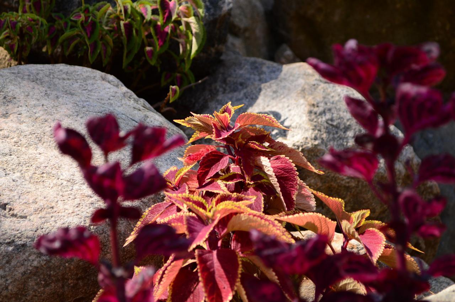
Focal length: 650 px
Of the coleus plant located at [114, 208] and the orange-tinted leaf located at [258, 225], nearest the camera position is the coleus plant.
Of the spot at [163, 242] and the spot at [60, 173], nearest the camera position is the spot at [163, 242].
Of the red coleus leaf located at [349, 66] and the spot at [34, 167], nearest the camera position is the red coleus leaf located at [349, 66].
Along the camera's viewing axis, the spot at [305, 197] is 1280 millimeters out.
